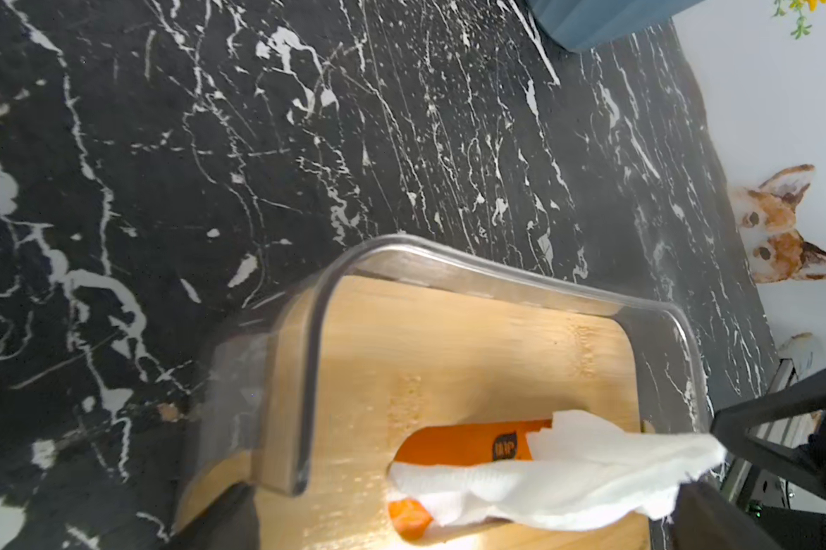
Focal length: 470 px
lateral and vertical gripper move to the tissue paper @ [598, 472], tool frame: right: 3.7 cm, then down: 3.4 cm
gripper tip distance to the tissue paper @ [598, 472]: 6.1 cm
